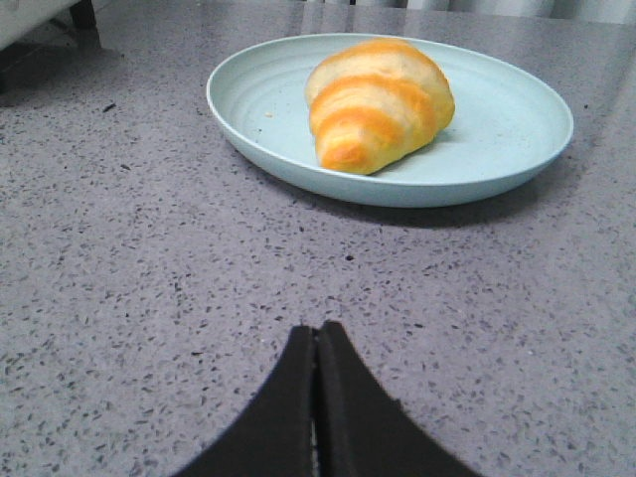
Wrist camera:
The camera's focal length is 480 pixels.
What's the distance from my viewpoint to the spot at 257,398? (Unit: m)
Somewhere near 0.081 m.
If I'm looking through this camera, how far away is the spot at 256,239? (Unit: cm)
I'd say 21.2 cm.
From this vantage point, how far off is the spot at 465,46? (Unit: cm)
Somewhere near 44.8 cm.
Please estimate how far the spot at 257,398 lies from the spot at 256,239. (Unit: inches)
About 5.3 in.
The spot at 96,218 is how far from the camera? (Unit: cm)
The spot at 96,218 sits about 21.8 cm away.
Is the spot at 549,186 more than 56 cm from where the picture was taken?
No
